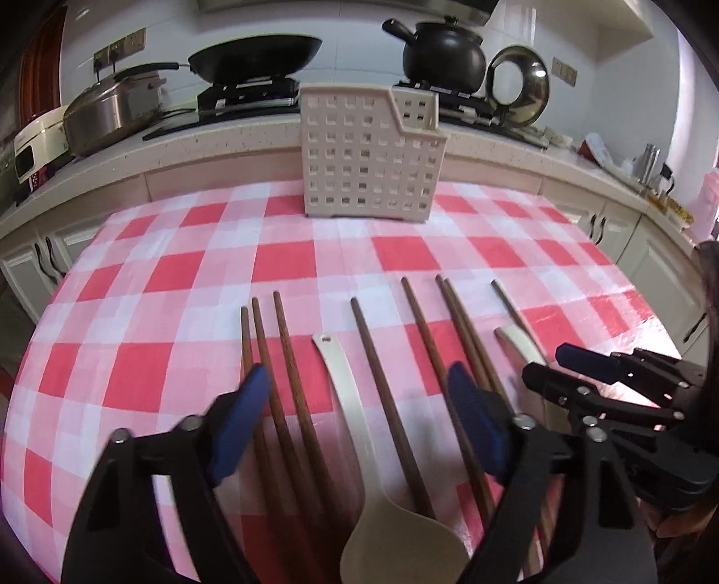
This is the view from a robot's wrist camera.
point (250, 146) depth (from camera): 32 centimeters.
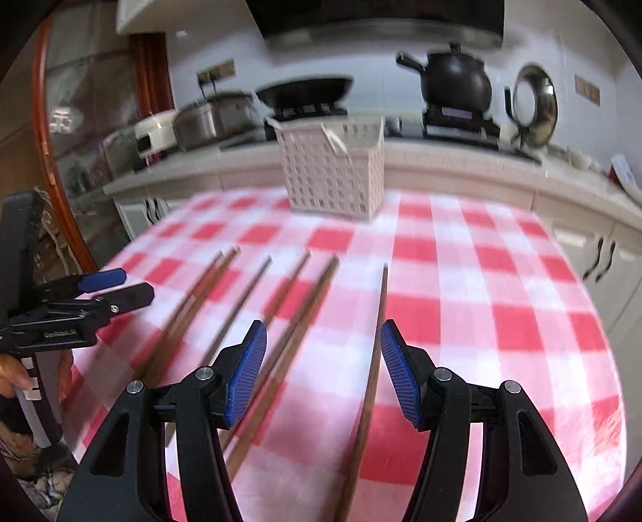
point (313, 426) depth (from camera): 14 centimeters.
